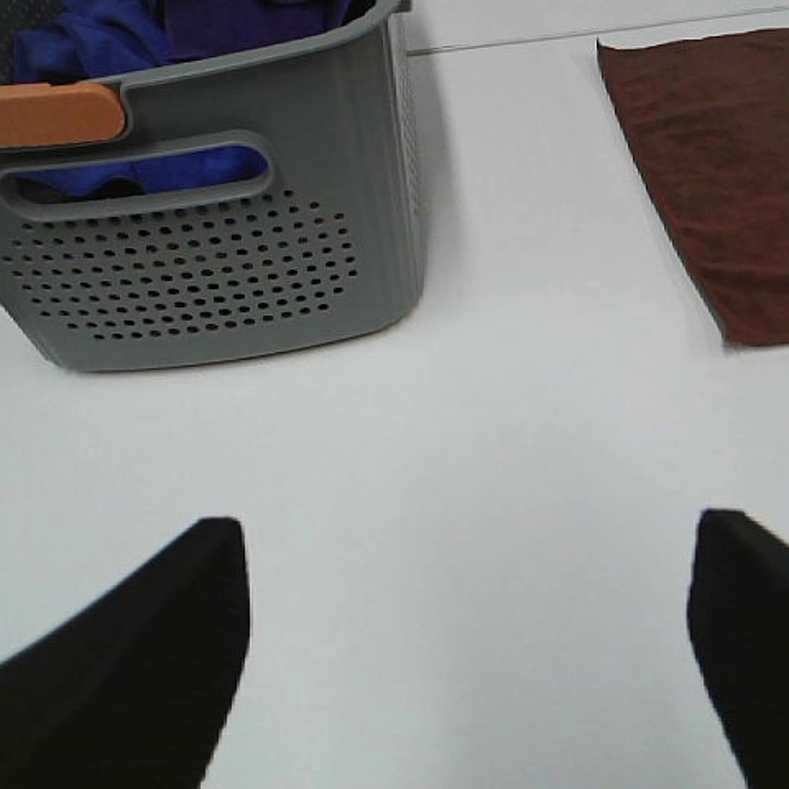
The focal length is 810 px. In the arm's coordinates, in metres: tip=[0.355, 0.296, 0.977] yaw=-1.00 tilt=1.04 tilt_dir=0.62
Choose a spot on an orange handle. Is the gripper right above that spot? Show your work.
Orange handle: at (25, 117)
Spot straight below the gripper: below the picture
Offset right in the picture ≈ -0.177 m
Offset up in the picture ≈ 0.226 m
Picture right, in the arm's axes = (cos(yaw), sin(yaw)) = (cos(-1.00), sin(-1.00)) = (0.540, -0.841)
Picture up, in the arm's axes = (-sin(yaw), cos(yaw)) = (0.841, 0.540)
Move = offset right * picture right + offset up * picture up = -0.177 * (0.540, -0.841) + 0.226 * (0.841, 0.540) = (0.094, 0.271) m
Goal = tip + move = (0.355, 0.296) + (0.094, 0.271) = (0.449, 0.567) m
Distance to move = sqrt(0.094^2 + 0.271^2) = 0.287 m
Lined up (within 0.02 m)? 0.287 >= 0.02, so no
